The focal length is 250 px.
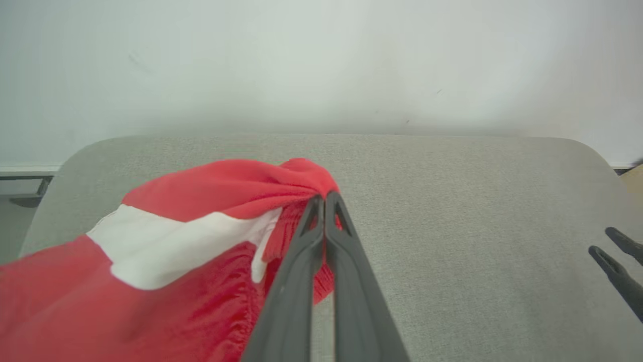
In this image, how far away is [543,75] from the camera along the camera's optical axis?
467 mm

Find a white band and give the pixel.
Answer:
(151, 246)

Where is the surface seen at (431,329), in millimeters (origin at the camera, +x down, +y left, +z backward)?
(161, -115, -250)

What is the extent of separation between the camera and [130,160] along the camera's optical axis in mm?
329

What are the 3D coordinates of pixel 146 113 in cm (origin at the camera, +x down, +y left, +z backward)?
(-11.9, 34.1, -47.7)

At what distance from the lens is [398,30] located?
386 millimetres

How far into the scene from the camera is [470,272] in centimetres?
28.7

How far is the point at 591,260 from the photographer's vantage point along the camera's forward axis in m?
0.33

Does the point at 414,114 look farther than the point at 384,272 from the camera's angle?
Yes

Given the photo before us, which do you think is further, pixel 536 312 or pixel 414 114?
pixel 414 114

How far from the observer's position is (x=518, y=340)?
0.26 metres

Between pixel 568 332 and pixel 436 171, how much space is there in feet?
0.80

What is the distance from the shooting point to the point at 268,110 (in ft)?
1.66

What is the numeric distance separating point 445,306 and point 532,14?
1.502 ft

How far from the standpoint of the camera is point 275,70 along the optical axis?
434 mm

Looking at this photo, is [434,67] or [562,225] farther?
[434,67]

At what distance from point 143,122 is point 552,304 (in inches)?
28.08

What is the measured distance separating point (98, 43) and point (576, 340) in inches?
30.47
